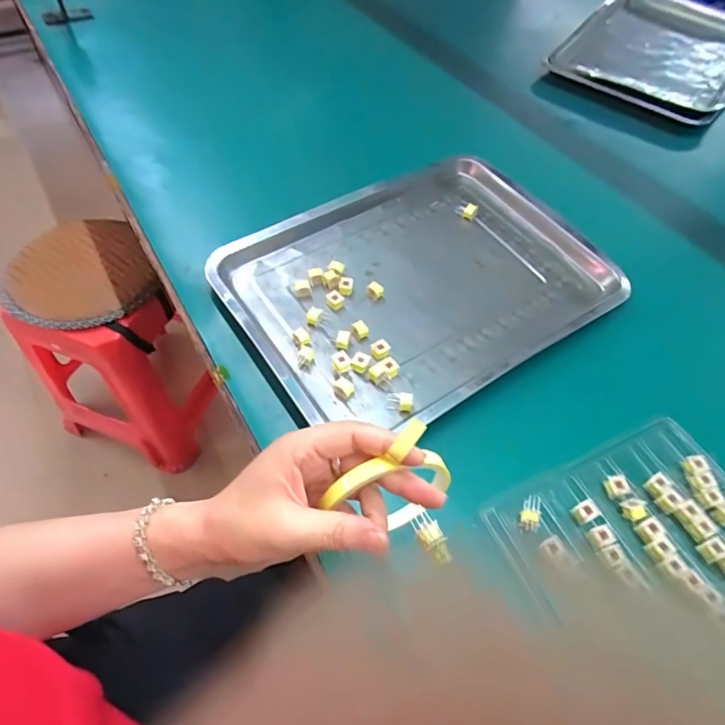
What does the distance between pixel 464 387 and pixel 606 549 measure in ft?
0.548

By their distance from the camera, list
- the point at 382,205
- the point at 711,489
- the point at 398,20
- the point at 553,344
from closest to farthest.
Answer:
the point at 711,489 < the point at 553,344 < the point at 382,205 < the point at 398,20

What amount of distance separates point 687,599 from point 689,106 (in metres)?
0.729

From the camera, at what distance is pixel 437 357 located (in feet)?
1.530

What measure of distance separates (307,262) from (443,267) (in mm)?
155

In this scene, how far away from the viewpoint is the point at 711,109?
71.5 cm

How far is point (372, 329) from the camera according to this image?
478 mm

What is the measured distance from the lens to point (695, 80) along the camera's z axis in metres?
0.778

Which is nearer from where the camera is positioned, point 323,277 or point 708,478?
point 708,478

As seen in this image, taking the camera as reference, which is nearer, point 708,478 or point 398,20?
point 708,478

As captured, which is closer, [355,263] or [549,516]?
[549,516]

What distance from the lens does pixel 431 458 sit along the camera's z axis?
0.953ft

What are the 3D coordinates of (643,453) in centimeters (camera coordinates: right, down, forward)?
(24.6, 8.0, 41.3)

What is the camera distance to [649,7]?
882mm

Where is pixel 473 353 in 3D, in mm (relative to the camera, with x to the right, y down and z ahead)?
(110, -9, 467)

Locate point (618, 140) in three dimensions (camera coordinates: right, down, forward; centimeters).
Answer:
(41.9, -36.4, 77.1)

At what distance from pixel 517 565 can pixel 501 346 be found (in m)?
0.206

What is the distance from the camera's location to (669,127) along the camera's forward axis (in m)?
0.744

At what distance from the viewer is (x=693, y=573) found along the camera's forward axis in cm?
34.7

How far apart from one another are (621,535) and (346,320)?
0.306 m

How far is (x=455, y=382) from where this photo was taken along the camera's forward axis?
17.22 inches

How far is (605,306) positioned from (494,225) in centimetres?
16.7

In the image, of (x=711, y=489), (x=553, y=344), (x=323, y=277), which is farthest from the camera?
(x=323, y=277)
